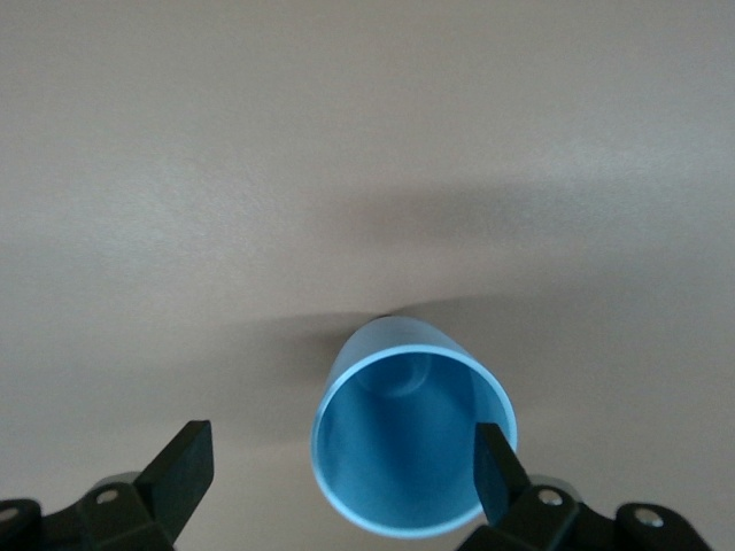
the depth at point (371, 389)?
Answer:
about 25.7 centimeters
depth from camera for point (471, 412)
Answer:
about 20.7 centimeters
Point (550, 479) and point (18, 111): which is further from the camera?
Answer:
point (550, 479)
